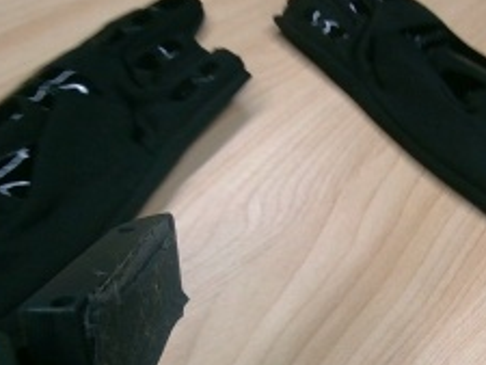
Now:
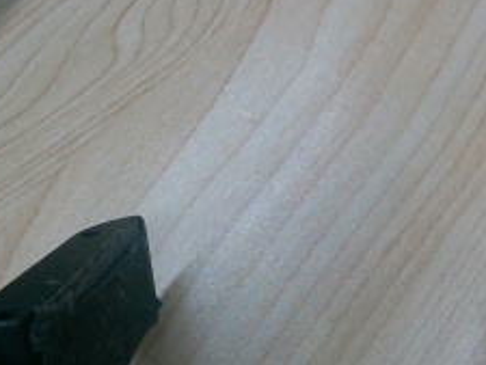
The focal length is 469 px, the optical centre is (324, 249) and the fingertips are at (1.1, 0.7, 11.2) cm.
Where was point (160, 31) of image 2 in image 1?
[273, 211]
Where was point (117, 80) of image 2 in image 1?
[249, 240]
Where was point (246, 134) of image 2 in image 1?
[319, 286]
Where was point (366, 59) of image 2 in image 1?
[385, 247]
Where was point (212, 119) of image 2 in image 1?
[301, 273]
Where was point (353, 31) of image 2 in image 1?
[380, 228]
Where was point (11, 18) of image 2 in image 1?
[186, 188]
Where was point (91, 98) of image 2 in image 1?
[234, 250]
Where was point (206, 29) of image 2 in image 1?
[298, 213]
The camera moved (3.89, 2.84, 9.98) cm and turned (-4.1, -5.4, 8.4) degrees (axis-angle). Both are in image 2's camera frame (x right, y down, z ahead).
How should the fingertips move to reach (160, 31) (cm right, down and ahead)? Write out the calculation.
Match in image 1: (273, 211)
Lens distortion: small
Corrected for the turn = (273, 211) rotated by (4.1, 5.4, -8.4) degrees = (310, 182)
Parallax in y = 182 - 31 = 151 px
Pixels from centre = 182 - 249 = -67 px
Depth = (focal length * move down - pixels from centre * move ahead) / parallax = (469 * 2.84 - (-67) * 9.98) / 151 = (1331.96 - (-668.66)) / 151 = 2000.62 / 151 = 13.2 cm
Right of the camera = (x - centre x) * depth / focal length = (160 - 324) * 13.2 / 469 = -4.6 cm
Down from the camera = (y - centre y) * depth / focal length = (31 - 249) * 13.2 / 469 = -6.1 cm
Offset = (right, down, depth) - fingertips = (-4.6, -6.1, 13.2) - (1.1, 0.7, 11.2) = (-5.7, -6.8, 2.0) cm
Would closing now pinch that exact spot? no
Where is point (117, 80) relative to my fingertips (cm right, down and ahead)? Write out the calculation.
Match in image 1: (249, 240)
Lens distortion: small
Corrected for the turn = (249, 240) rotated by (4.1, 5.4, -8.4) degrees = (291, 214)
Parallax in x = 291 - 117 = 174 px
Pixels from centre = 291 - 324 = -33 px
Depth = (focal length * move right - pixels from centre * move ahead) / parallax = (469 * 3.89 - (-33) * 9.98) / 174 = (1824.41 - (-329.34)) / 174 = 2153.75 / 174 = 12.4 cm
Right of the camera = (x - centre x) * depth / focal length = (117 - 324) * 12.4 / 469 = -5.5 cm
Down from the camera = (y - centre y) * depth / focal length = (80 - 249) * 12.4 / 469 = -4.5 cm
Offset = (right, down, depth) - fingertips = (-5.5, -4.5, 12.4) - (1.1, 0.7, 11.2) = (-6.6, -5.2, 1.2) cm
Would closing now pinch that exact spot? no
